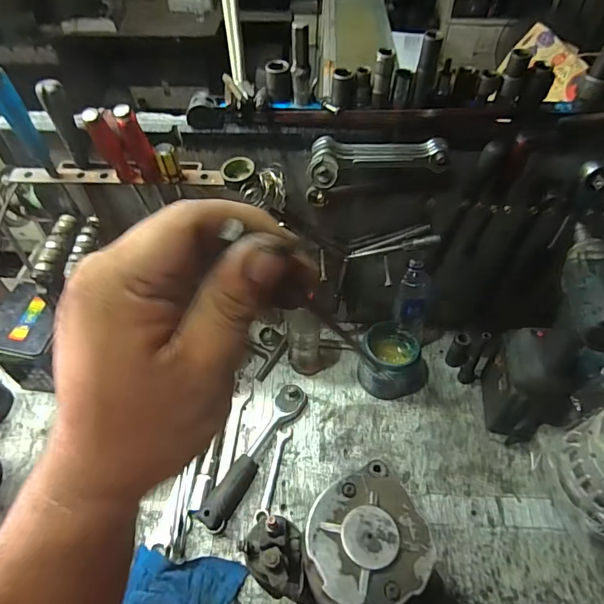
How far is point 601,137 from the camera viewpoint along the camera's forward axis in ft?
1.677

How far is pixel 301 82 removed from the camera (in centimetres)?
49.1

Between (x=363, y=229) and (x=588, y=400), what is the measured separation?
386 mm

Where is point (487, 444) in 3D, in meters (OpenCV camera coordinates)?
(0.290, 0.222, 0.690)

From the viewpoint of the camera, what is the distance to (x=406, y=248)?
0.602m

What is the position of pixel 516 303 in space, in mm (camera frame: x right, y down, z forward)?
(353, 2, 728)

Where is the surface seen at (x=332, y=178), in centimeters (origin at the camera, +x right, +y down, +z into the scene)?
(3.5, -14.0, 50.5)

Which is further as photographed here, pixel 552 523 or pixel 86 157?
pixel 552 523

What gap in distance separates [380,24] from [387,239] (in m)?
0.464

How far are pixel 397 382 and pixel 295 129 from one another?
1.297 ft

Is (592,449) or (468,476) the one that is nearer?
(592,449)

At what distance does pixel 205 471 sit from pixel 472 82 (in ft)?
2.024

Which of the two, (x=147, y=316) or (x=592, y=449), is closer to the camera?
(x=147, y=316)

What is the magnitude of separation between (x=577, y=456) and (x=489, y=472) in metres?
0.150

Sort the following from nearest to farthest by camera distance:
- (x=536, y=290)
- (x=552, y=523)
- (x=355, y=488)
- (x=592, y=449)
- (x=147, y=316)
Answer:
(x=147, y=316) → (x=355, y=488) → (x=592, y=449) → (x=552, y=523) → (x=536, y=290)

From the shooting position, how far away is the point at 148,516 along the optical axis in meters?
0.634

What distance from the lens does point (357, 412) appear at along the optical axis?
2.381 feet

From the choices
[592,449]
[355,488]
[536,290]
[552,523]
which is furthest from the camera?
[536,290]

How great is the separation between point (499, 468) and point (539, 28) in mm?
831

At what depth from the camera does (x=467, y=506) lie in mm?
632

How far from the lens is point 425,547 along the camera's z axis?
29.9cm

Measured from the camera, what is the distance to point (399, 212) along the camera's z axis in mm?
614

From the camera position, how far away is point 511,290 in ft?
2.358
